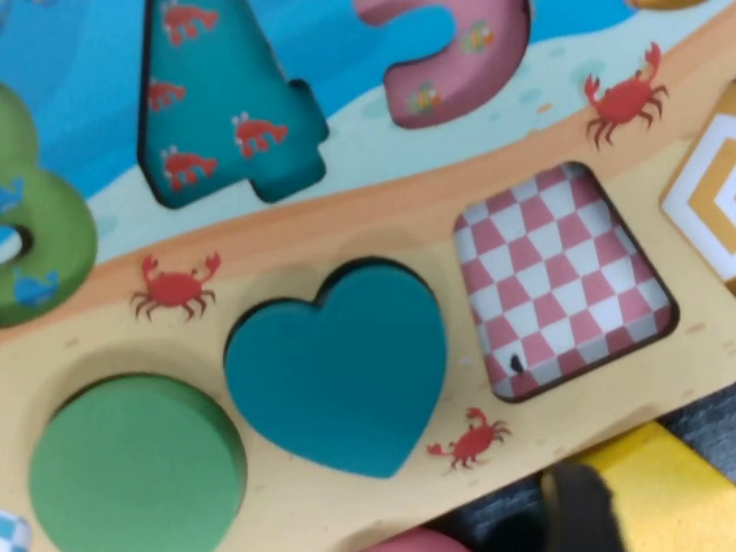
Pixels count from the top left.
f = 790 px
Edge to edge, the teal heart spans 3.4 cm.
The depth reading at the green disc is 13.0 cm.
